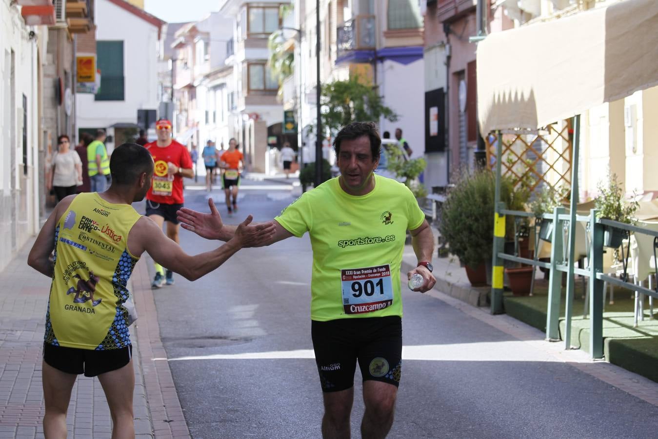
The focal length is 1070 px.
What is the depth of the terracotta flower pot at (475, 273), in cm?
1254.7
